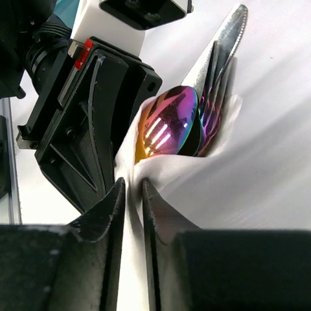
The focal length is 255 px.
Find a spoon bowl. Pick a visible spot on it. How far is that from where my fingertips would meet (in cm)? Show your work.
Where the fingertips would meet: at (133, 185), depth ≈ 14.9 cm
Spoon bowl: at (166, 130), depth ≈ 13.7 cm
Ahead = object depth − fingertip depth = 13.7 − 14.9 = -1.2 cm
Right of the fingertips ≈ 1.9 cm
Down from the fingertips ≈ -3.2 cm
Distance = √(ahead² + right² + down²) = √((-1.2)² + 1.9² + (-3.2)²) = 3.9 cm
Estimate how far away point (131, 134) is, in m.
0.148
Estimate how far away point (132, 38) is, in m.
0.175
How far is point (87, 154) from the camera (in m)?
0.180
